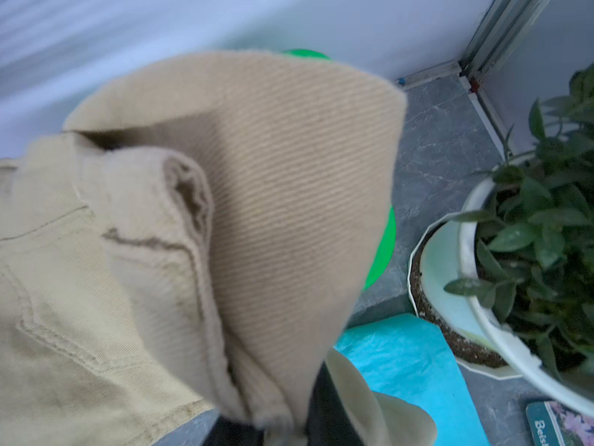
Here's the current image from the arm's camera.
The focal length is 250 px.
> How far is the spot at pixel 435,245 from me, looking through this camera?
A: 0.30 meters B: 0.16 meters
A
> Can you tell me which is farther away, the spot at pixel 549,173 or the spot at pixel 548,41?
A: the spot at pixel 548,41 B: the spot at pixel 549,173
A
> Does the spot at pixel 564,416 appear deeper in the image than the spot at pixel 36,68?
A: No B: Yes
B
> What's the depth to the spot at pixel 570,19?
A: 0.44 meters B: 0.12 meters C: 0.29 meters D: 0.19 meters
C
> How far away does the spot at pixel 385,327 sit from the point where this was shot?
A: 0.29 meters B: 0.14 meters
A
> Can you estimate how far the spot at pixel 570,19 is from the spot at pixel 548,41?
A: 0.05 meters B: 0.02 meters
B
